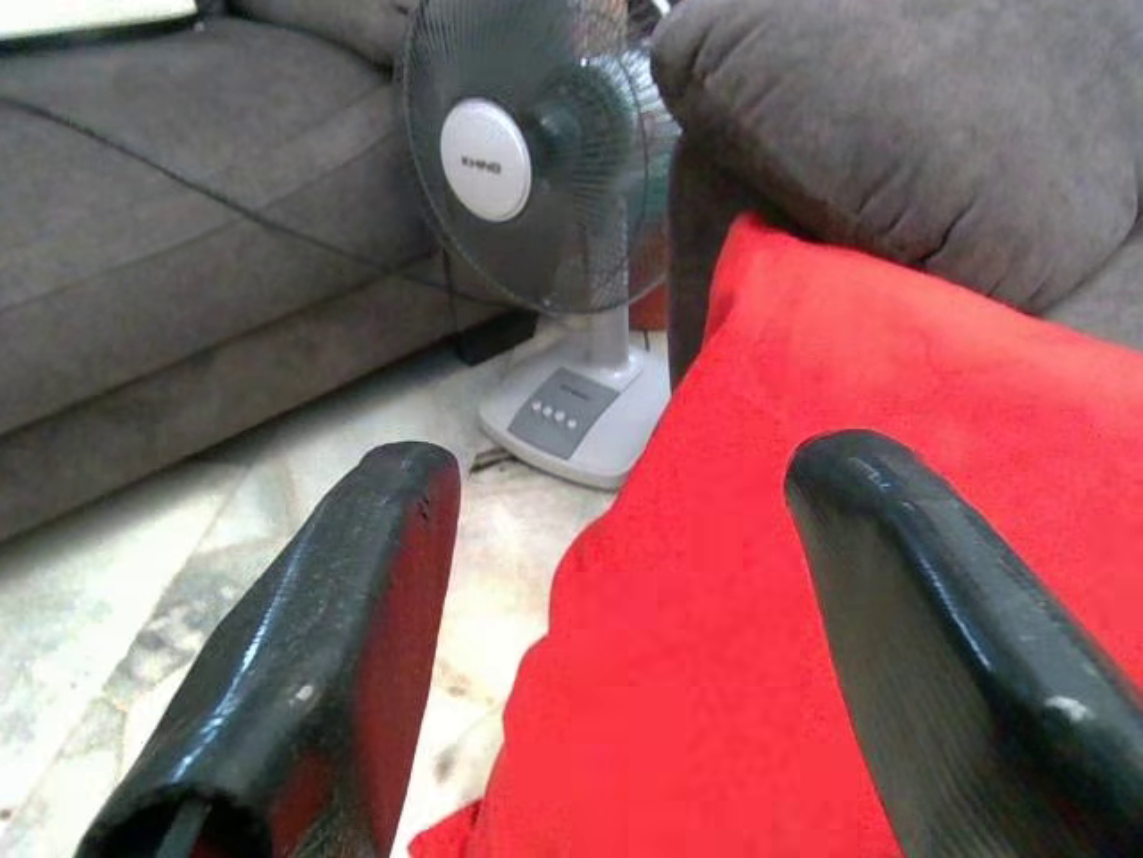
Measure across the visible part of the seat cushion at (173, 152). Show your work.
Physical size ≈ 33.4 cm
Opposite edges: (147, 40), (217, 343)
Apparent size = √((217 − 147)² + (343 − 40)²) = 311 px
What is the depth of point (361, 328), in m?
0.877
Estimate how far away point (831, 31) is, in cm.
36.7
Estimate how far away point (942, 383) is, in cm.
32.6
